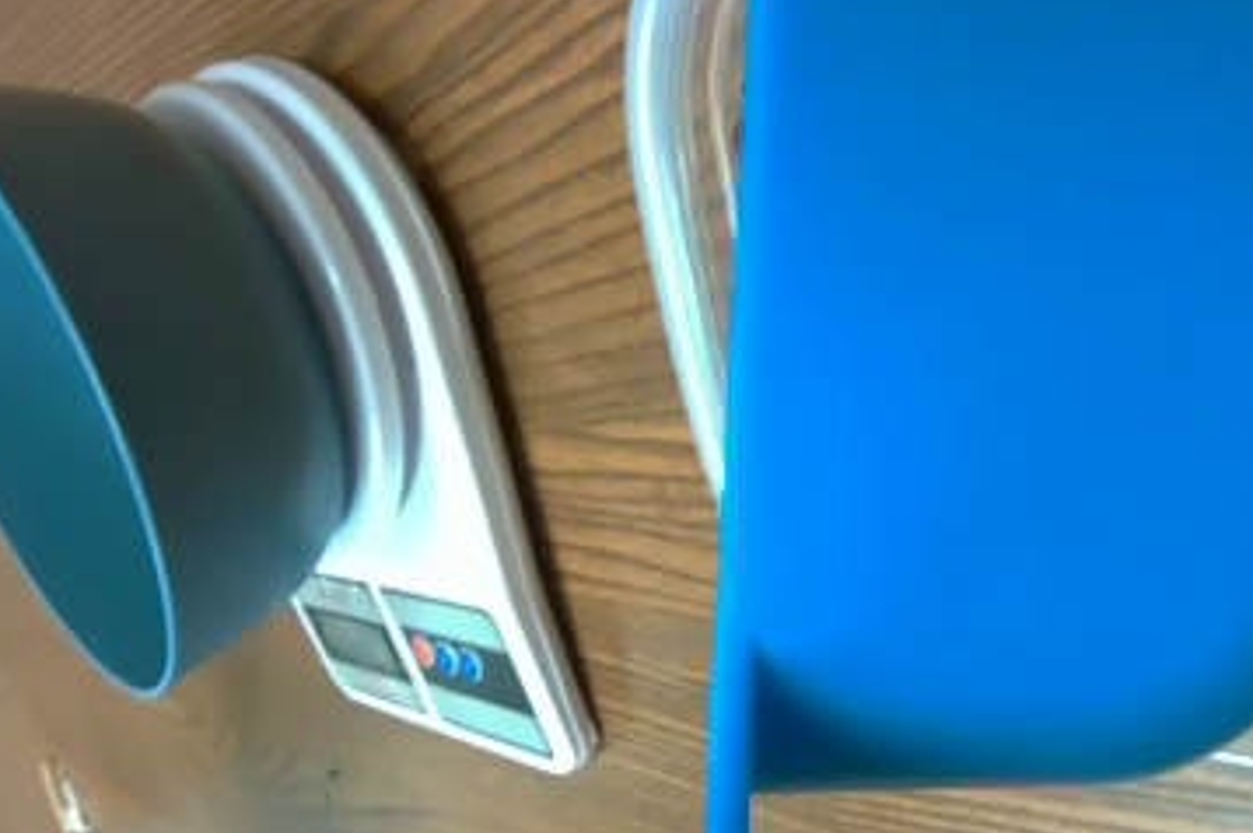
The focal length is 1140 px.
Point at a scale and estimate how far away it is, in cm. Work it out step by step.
Location: (421, 607)
Edge pixels: (258, 62), (466, 741)
Span in the image = sqrt((466 - 258)^2 + (741 - 62)^2) = 710 px
Actual span ≈ 21.6 cm
Distance from the camera = focal length * actual span / span in the image = 1140 * 21.6 / 710 = 34.7 cm
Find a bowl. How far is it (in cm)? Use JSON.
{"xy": [89, 274], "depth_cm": 24.3}
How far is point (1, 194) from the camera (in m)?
0.236
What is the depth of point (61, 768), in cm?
104.1
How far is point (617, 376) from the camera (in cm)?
28.9
